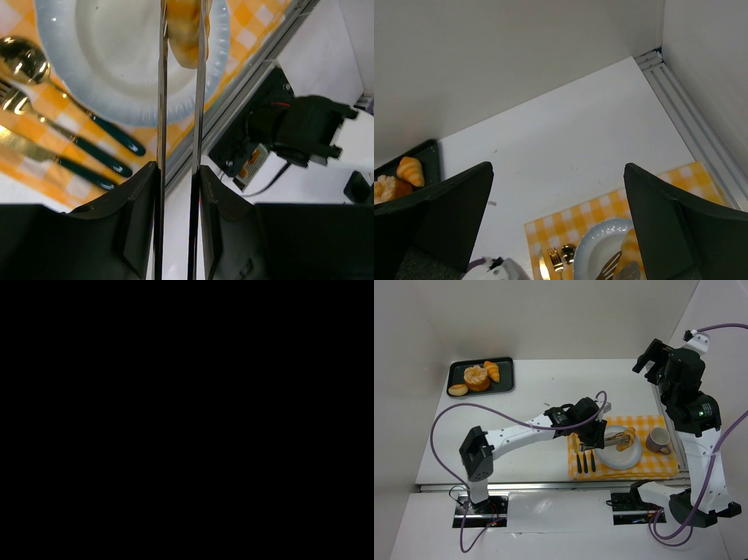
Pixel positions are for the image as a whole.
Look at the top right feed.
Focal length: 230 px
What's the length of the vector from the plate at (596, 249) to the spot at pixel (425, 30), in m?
I'd say 0.605m.

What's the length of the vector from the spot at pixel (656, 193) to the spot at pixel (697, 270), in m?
I'd say 0.031m.

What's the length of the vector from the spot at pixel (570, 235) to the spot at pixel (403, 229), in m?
I'd say 0.520m.

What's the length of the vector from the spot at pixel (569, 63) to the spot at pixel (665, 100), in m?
I'd say 0.296m.

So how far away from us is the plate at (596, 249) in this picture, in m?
0.502m.

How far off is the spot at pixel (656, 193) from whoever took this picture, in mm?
The camera is 93mm from the spot at pixel (656, 193).

